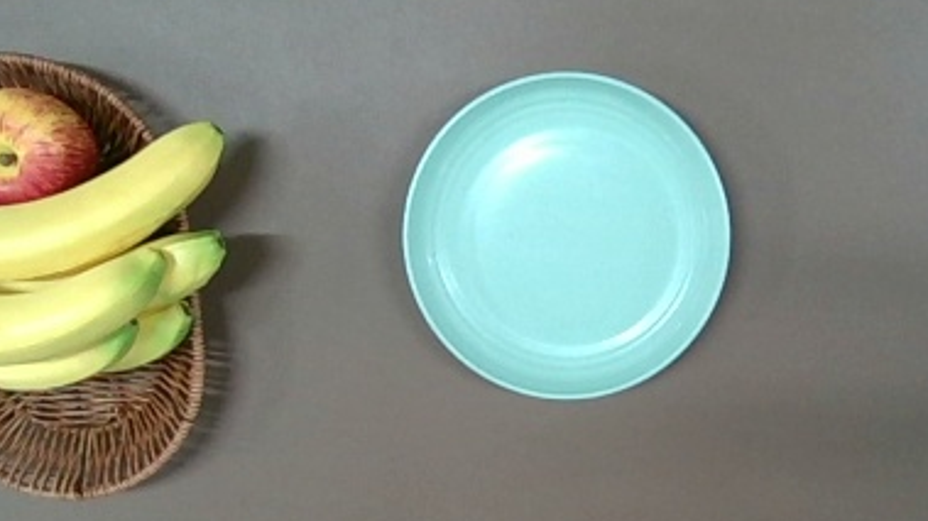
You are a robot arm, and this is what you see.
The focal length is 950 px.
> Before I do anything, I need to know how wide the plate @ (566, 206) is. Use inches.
7.8in wide.
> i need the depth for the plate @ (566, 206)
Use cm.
I'd say 59.3cm.
